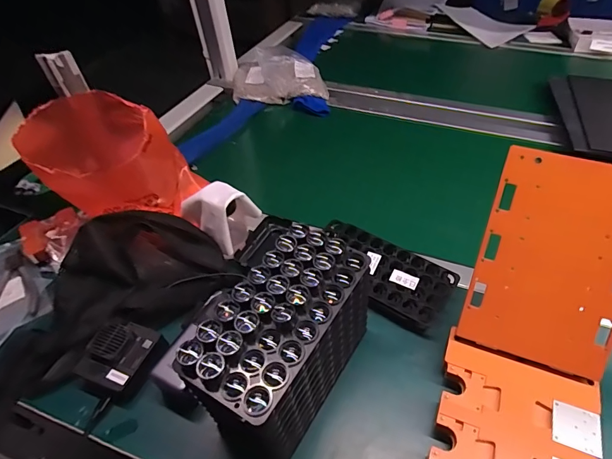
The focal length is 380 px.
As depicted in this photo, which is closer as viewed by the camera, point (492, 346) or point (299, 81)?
point (492, 346)

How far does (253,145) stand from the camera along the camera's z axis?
1065 millimetres

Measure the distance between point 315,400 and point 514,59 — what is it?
1082 millimetres

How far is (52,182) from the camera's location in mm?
511

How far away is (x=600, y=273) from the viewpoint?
1.257ft

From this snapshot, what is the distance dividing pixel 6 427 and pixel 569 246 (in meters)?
0.70

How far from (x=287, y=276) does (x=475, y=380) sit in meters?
0.25

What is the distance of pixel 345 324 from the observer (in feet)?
1.38

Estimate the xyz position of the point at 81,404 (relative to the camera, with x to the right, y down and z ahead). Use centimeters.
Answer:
(-26.1, 20.7, 48.0)

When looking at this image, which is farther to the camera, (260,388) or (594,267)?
(594,267)

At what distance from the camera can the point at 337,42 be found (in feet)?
3.81

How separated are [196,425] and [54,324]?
0.23 meters

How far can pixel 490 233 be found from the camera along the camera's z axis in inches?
16.61

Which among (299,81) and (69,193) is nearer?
(69,193)

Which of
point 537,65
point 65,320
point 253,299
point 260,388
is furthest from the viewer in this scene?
point 537,65

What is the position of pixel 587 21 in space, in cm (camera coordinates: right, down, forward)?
(88.1, -65.0, 111.1)

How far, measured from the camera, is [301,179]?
1.00 metres

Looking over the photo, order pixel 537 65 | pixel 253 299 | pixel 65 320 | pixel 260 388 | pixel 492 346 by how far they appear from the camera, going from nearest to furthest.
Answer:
pixel 260 388
pixel 253 299
pixel 492 346
pixel 65 320
pixel 537 65

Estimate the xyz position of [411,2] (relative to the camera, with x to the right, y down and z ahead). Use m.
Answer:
(0.362, -0.770, 1.267)

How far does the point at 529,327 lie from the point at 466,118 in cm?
60.2

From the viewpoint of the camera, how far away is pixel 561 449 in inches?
14.42

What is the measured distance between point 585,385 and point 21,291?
0.76m

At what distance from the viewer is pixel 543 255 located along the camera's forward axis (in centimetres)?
40.4
